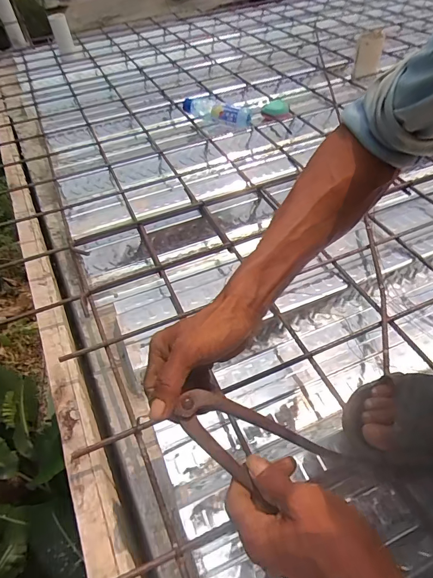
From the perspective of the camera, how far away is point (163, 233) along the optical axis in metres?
0.85

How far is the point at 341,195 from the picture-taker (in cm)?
35.5

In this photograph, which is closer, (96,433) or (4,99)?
(96,433)

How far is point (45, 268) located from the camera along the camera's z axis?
0.85m

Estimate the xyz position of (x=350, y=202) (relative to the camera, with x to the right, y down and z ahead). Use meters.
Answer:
(0.129, -0.083, 0.363)

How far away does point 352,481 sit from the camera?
18.25 inches

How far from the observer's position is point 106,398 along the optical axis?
24.22 inches

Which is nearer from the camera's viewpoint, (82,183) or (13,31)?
(82,183)

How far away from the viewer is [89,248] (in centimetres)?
81.0

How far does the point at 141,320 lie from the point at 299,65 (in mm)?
1366

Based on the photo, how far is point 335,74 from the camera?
1.46 m

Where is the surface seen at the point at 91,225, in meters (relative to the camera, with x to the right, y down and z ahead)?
(-0.289, -0.147, 0.868)

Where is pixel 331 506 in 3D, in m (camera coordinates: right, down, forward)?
(0.081, 0.154, 0.266)

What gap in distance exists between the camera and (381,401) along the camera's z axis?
1.586 ft

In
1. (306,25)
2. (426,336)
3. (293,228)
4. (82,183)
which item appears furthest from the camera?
(306,25)

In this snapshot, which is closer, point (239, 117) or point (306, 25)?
point (239, 117)

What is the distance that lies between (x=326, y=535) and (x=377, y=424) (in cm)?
24.5

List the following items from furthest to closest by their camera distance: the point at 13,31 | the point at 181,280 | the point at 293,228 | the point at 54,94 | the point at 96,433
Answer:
the point at 13,31, the point at 54,94, the point at 181,280, the point at 96,433, the point at 293,228

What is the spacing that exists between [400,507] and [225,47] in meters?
1.90

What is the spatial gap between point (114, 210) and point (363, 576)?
0.84 metres

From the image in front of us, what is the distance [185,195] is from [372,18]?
1759mm

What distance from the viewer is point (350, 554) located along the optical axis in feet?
0.81

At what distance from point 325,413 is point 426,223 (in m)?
0.45
